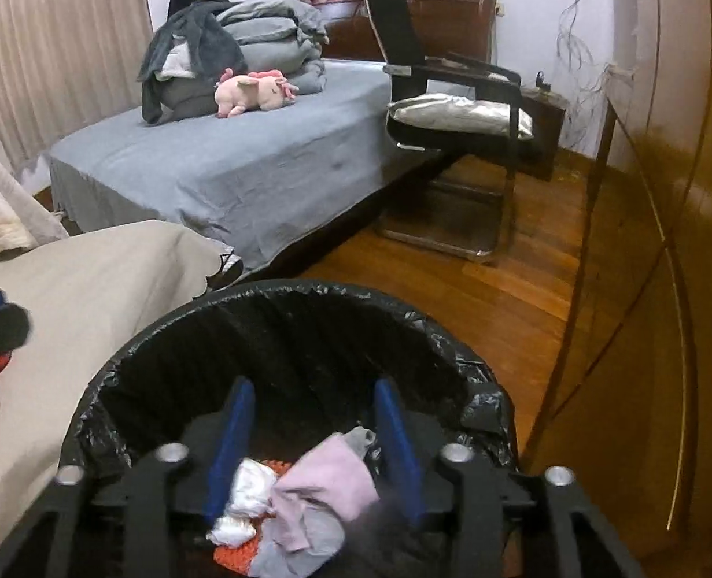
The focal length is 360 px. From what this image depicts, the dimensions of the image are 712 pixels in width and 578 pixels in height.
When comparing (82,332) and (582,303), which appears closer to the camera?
(82,332)

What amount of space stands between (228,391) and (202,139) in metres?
0.86

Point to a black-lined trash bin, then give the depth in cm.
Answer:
(290, 326), 33.3 cm

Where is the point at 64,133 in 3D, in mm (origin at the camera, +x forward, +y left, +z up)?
(1685, 2008, 1141)

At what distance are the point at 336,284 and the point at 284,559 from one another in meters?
0.27

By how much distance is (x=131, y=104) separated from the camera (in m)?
2.04

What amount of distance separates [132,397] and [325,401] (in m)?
0.19

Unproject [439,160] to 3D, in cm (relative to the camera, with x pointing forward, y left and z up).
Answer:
(168.2, -43.5, 64.8)

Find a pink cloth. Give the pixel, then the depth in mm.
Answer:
(325,485), 272 mm

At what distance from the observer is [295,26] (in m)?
1.13

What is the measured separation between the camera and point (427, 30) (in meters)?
1.80

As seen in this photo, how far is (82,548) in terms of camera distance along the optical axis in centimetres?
3.9

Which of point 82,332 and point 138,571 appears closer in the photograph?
point 138,571

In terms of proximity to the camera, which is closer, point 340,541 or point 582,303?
point 340,541

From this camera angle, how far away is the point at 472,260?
3.942ft

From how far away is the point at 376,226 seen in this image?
134.2cm

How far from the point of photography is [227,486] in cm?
7.3

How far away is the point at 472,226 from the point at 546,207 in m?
0.54

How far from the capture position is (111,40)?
5.347 ft
